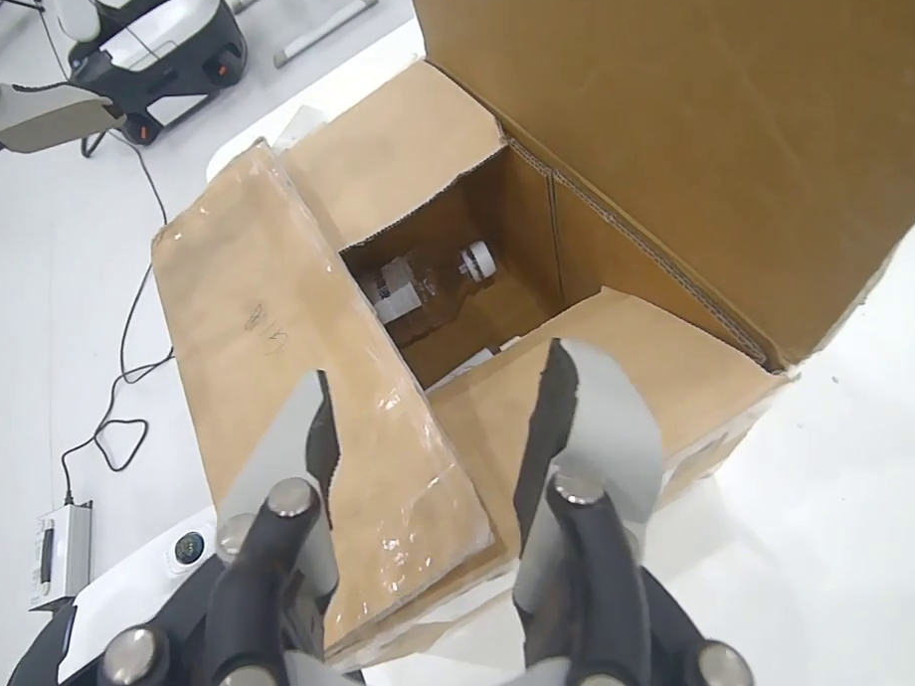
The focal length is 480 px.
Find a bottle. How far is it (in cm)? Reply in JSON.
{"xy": [413, 295], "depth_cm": 37.7}
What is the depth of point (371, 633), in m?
0.18
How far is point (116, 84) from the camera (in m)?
1.67
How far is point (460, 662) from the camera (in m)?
0.32
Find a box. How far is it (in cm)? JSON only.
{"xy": [691, 127], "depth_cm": 15.4}
